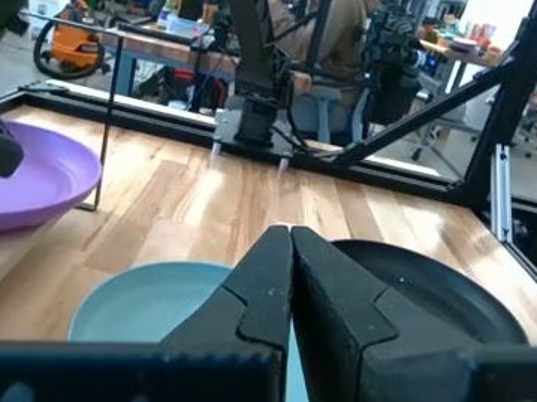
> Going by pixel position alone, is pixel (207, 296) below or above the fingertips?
In the image, pixel (207, 296) is below the fingertips.
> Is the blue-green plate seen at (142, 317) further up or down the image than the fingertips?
In the image, the blue-green plate seen at (142, 317) appears further down.
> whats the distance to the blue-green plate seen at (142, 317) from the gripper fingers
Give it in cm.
Around 29.5 centimetres to the blue-green plate seen at (142, 317).
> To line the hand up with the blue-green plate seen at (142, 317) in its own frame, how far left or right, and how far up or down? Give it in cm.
The sideways and vertical offset from the gripper's axis to the blue-green plate seen at (142, 317) is 9.3 centimetres left and 18.3 centimetres down.
